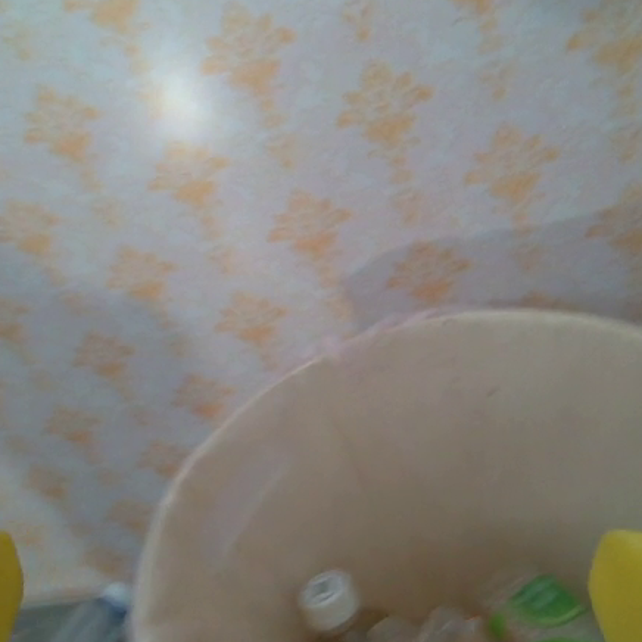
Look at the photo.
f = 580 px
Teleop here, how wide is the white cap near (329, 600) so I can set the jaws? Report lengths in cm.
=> 3 cm
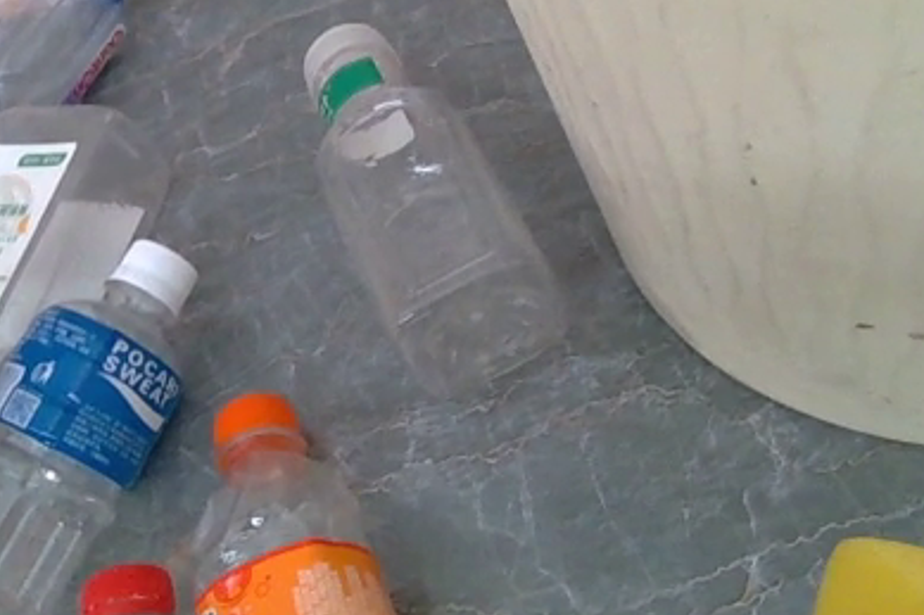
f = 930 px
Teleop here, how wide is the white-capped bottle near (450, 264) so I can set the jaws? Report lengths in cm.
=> 6 cm
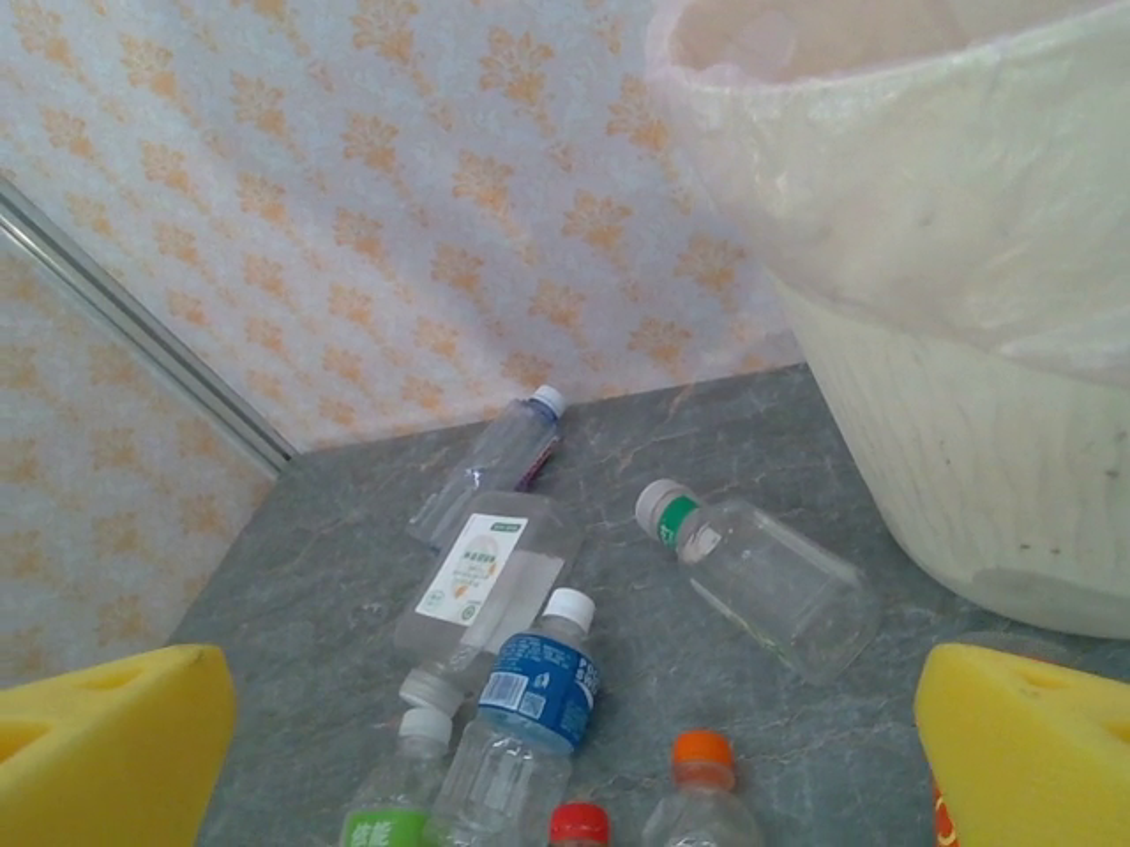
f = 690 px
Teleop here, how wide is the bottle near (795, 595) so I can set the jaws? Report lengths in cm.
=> 6 cm
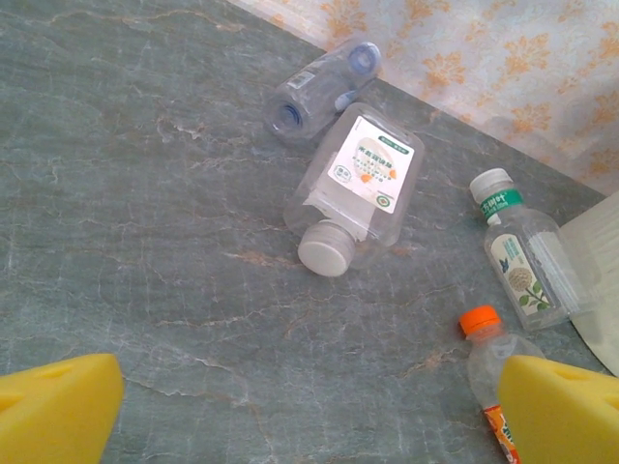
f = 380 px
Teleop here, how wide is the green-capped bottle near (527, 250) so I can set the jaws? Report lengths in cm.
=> 7 cm
